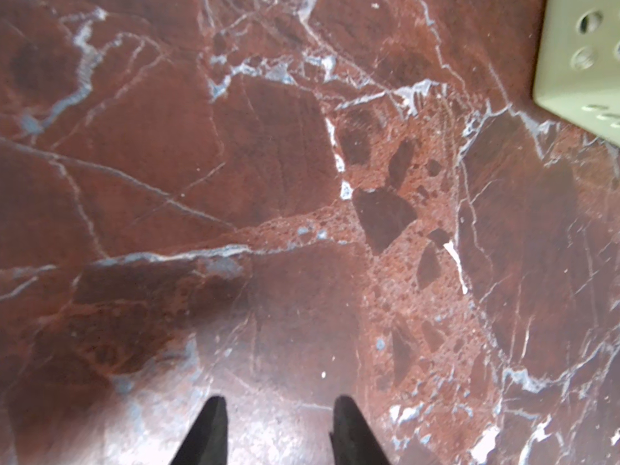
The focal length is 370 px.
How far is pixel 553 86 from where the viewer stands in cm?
17.8

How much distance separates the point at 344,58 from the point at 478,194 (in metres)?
0.089

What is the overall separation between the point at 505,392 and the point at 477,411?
2.3 cm

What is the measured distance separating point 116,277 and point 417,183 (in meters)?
0.114

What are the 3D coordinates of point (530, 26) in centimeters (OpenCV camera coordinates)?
(10.5, -9.3, 18.2)

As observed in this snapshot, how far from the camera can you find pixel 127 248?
0.318 ft

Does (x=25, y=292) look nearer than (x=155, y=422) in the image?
Yes

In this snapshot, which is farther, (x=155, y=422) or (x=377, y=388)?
(x=377, y=388)

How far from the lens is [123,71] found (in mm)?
91

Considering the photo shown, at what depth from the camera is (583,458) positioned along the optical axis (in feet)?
0.859

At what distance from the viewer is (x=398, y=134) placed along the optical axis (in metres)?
0.144

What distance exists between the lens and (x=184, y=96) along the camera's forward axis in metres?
0.100

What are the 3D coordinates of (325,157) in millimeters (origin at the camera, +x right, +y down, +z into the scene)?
(5, -24, 127)

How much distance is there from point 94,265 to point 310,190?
0.068 metres

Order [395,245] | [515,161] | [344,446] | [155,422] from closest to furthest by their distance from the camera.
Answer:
[344,446] → [155,422] → [395,245] → [515,161]

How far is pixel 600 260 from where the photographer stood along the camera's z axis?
24.6 centimetres

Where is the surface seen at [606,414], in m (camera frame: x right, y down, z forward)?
(0.198, 0.113, 0.275)

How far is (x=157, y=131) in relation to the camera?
97 mm

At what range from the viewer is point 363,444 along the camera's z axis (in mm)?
79

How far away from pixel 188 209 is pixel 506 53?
15.9 centimetres

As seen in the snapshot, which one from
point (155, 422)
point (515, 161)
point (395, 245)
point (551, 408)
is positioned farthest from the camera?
point (551, 408)

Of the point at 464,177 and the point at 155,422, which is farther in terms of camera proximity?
the point at 464,177

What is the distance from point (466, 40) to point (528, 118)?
0.056 meters
